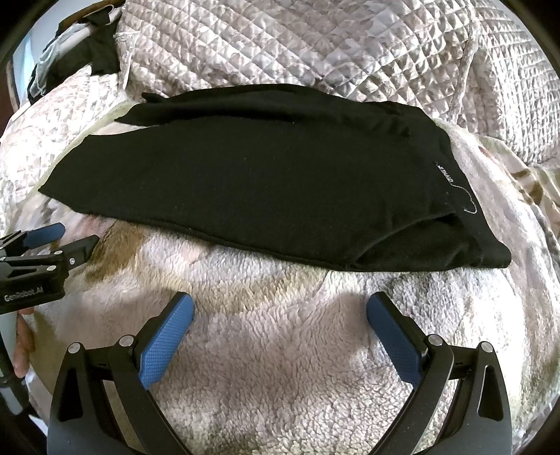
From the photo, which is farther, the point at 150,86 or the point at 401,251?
the point at 150,86

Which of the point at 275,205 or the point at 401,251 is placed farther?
the point at 275,205

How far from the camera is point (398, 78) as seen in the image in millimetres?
285

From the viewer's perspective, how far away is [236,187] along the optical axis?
0.15 metres

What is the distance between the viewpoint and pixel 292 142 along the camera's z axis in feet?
0.65

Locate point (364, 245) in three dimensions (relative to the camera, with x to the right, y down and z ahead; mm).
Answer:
(48, 6, 114)

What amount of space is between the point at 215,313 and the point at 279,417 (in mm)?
61

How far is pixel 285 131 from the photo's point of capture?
214mm

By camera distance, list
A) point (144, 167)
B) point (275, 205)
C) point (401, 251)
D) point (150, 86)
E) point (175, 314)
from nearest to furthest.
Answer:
point (175, 314), point (401, 251), point (275, 205), point (144, 167), point (150, 86)

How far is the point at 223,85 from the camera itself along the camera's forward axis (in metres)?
0.35

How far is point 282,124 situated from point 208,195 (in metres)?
0.14

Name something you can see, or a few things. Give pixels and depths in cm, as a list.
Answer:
- small white logo (452, 184): 15.4 cm

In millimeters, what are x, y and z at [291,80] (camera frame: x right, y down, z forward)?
(25, -293, 332)

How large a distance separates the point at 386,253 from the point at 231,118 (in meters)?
0.23

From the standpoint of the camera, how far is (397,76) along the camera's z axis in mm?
280

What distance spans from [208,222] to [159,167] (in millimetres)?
99

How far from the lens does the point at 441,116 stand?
1.019ft

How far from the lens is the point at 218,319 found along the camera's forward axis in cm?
10.0
